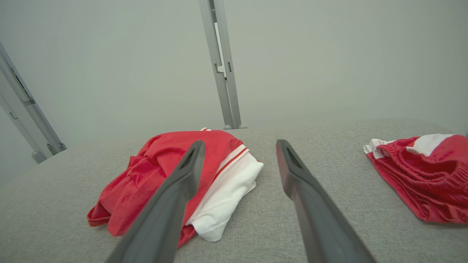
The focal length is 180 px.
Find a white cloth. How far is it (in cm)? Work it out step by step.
Position in the image: (233, 185)
Endpoints: (198, 234), (251, 155)
Apparent size = sqrt((251 - 198)^2 + (234 - 155)^2) = 95 px
True size ≈ 13.9 cm
Depth = focal length * true size / apparent size = 180 * 13.9 / 95 = 26.3 cm
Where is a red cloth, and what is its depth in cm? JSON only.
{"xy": [125, 194], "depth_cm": 22.1}
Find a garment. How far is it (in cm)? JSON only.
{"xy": [419, 163], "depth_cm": 23.2}
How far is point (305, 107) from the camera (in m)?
0.707
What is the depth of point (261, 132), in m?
0.438
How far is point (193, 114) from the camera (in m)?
0.807
